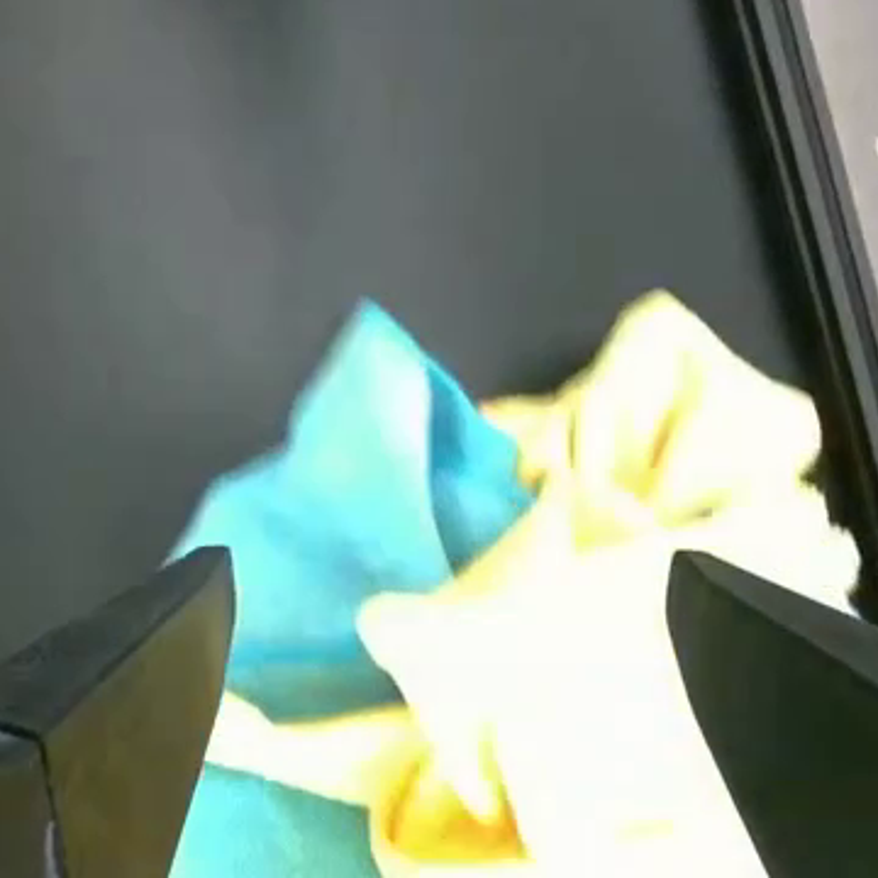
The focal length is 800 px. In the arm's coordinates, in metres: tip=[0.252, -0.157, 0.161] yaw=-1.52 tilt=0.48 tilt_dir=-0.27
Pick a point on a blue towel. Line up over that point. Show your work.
Blue towel: pixel (357, 515)
Spot straight below the gripper: (351, 549)
Gap right in the picture: about 0.001 m
Gap up in the picture: about 0.010 m
Picture right, in the arm's axes = (cos(yaw), sin(yaw)) = (cos(-1.52), sin(-1.52)) = (0.051, -0.999)
Picture up, in the arm's axes = (-sin(yaw), cos(yaw)) = (0.999, 0.051)
Move = gap right * picture right + gap up * picture up = 0.001 * (0.051, -0.999) + 0.010 * (0.999, 0.051) = (0.010, 0.000) m
New position = tip + move = (0.252, -0.157) + (0.010, 0.000) = (0.262, -0.157) m
Length of the move = sqrt(0.010^2 + 0.000^2) = 0.010 m
Lined up before the move (within 0.02 m)? 0.010 < 0.02, so yes
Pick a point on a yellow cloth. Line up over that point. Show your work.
Yellow cloth: pixel (535, 771)
Spot straight below the gripper: (351, 549)
Gap right in the picture: about 0.040 m
Gap up in the picture: about -0.053 m
Picture right, in the arm's axes = (cos(yaw), sin(yaw)) = (cos(-1.52), sin(-1.52)) = (0.051, -0.999)
Picture up, in the arm's axes = (-sin(yaw), cos(yaw)) = (0.999, 0.051)
Move = gap right * picture right + gap up * picture up = 0.040 * (0.051, -0.999) + (-0.053) * (0.999, 0.051) = (-0.051, -0.043) m
New position = tip + move = (0.252, -0.157) + (-0.051, -0.043) = (0.201, -0.200) m
Length of the move = sqrt((-0.051)^2 + (-0.043)^2) = 0.067 m
Lined up before the move (within 0.02 m)? 0.067 >= 0.02, so no
